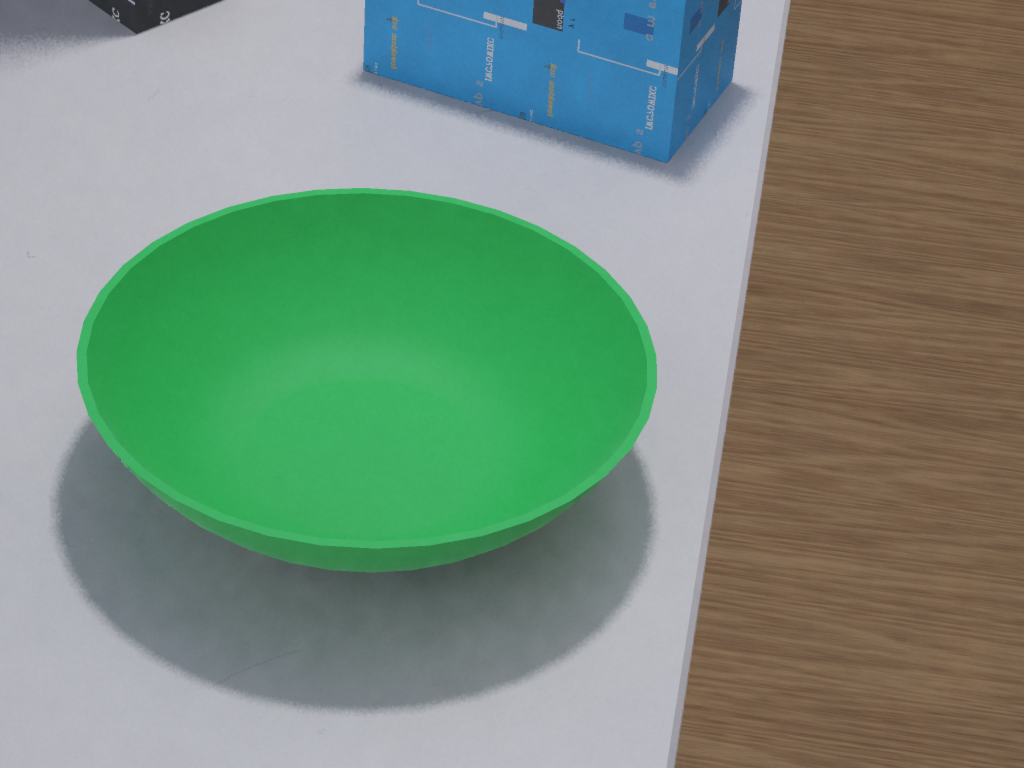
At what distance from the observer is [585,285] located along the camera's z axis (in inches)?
35.05

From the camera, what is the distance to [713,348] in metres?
0.932

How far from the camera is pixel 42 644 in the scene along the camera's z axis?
80.7cm

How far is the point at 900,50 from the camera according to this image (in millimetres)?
2711

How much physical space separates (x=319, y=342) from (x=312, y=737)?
0.548 feet

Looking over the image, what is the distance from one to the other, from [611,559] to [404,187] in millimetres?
201

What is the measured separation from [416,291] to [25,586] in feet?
0.551

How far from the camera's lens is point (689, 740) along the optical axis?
1980 mm

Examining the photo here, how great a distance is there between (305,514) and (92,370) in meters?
0.076

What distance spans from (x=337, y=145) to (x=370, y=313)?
11.7cm

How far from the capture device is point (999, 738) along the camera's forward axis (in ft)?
6.559

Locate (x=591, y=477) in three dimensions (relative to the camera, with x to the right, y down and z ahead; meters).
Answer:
(0.023, 0.027, 0.810)

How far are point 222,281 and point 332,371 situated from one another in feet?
0.148

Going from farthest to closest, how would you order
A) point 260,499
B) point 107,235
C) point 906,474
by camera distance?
point 906,474
point 107,235
point 260,499

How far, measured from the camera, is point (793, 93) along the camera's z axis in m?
2.641

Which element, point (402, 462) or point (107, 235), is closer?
point (402, 462)

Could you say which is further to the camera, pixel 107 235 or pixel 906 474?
pixel 906 474

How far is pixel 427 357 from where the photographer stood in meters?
0.909

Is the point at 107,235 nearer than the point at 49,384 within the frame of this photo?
No

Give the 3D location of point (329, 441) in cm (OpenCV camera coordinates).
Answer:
(-5.6, 1.8, 87.8)

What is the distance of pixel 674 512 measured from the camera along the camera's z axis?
86.7 centimetres

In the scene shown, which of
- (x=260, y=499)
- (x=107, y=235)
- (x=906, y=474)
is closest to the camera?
(x=260, y=499)

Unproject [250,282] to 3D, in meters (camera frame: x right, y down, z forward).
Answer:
(-0.083, -0.032, 0.905)
